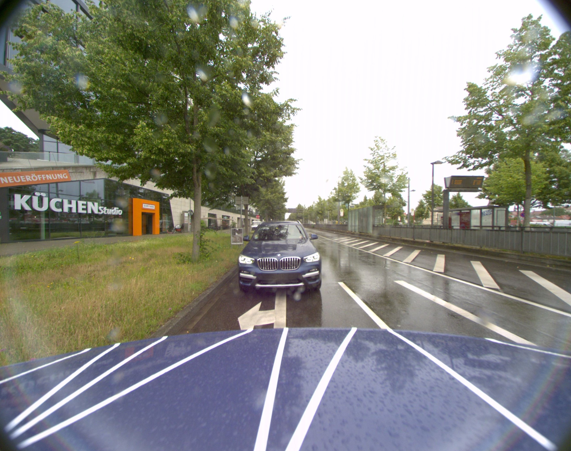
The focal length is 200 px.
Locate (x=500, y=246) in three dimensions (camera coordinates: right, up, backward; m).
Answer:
(8.06, -0.80, -7.52)

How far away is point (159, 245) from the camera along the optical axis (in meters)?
11.9

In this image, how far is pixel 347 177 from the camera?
25.7 meters

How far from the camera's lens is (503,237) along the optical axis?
24.5 ft

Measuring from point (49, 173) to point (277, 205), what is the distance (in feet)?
84.4

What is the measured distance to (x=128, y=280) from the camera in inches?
193

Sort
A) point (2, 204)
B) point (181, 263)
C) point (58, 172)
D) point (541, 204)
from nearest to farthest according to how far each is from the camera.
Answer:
point (181, 263)
point (2, 204)
point (58, 172)
point (541, 204)

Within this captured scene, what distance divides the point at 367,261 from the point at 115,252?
443 inches

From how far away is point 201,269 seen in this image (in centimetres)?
638

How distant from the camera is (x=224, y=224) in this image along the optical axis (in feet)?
164

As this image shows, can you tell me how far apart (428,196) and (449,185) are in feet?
63.2

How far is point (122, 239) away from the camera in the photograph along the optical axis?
59.4 ft

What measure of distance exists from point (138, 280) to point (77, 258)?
3.97 m

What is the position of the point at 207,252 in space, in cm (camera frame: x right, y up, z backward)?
(-336, -118, -875)

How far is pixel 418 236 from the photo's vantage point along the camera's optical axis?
39.7 feet

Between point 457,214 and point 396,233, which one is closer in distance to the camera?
point 396,233

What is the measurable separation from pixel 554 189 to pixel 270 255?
38399 millimetres

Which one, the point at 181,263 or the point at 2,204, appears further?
the point at 2,204

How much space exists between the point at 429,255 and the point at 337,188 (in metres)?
18.9

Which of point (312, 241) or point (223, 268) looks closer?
point (312, 241)

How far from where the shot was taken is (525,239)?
22.2ft

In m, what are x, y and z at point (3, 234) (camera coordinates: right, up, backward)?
(-16.57, -0.51, -11.95)

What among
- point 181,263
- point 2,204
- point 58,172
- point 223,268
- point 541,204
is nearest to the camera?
point 223,268
